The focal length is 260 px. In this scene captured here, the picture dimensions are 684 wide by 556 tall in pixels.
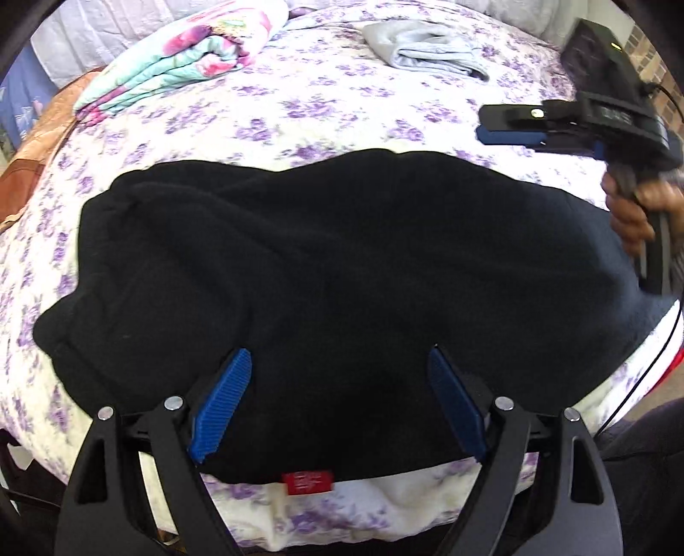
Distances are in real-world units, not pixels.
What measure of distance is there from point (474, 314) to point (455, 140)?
0.21 m

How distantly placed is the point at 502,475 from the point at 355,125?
0.29 meters

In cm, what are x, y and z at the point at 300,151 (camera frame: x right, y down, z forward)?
(-3.4, -11.7, 21.2)

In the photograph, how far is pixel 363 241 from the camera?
0.15 meters

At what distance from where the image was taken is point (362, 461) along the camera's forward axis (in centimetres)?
10.6

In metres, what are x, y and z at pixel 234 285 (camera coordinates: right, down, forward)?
(-0.056, 0.002, 0.133)

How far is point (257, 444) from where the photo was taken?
105 mm

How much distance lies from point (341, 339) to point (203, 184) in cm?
13.2

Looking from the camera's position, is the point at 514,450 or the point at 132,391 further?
the point at 132,391

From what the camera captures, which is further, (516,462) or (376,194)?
(376,194)

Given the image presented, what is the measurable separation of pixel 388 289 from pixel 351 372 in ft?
0.16

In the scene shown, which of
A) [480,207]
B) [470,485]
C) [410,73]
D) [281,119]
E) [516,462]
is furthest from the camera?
[410,73]

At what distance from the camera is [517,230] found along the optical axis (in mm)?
163

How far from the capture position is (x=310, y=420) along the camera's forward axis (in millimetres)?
113

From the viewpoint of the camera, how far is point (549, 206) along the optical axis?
0.18 m

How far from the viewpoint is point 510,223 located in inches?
6.46

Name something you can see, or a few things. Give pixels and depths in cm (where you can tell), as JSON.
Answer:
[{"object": "folded grey garment", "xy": [428, 47]}, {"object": "folded colourful blanket", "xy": [184, 56]}, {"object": "red label", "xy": [308, 482], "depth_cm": 9.6}, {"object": "floral bedspread", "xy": [299, 111], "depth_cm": 24.5}]

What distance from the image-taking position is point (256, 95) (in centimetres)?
25.6
